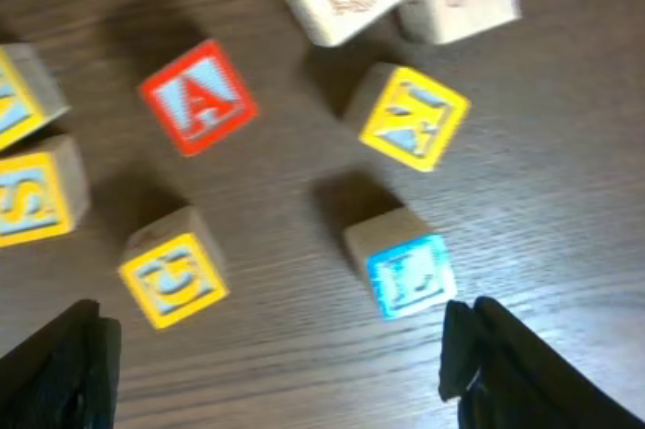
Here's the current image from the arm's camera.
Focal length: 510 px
Operator: Jaw opening for the yellow cube near 406,114?
Robot: 0.038 metres
Operator: Estimate the camera's range to the yellow cube near 406,114.
Robot: 0.181 metres
